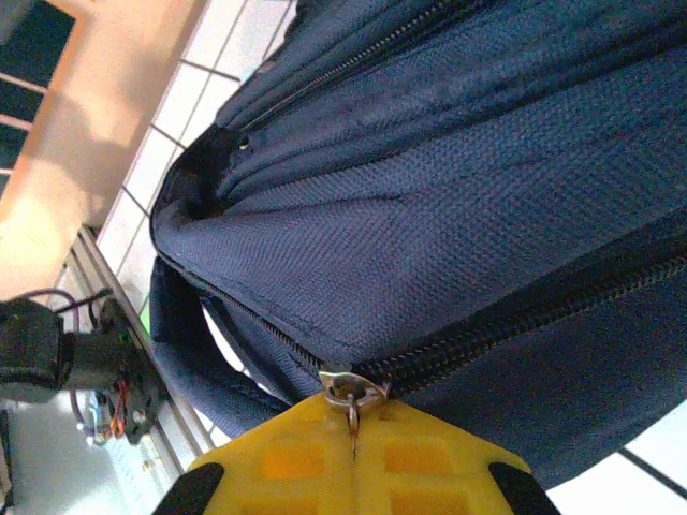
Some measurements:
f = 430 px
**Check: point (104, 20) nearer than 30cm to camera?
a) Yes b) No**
b)

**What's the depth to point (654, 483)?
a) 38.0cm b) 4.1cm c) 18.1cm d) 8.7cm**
c)

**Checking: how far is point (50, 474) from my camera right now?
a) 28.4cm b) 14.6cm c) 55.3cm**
c)

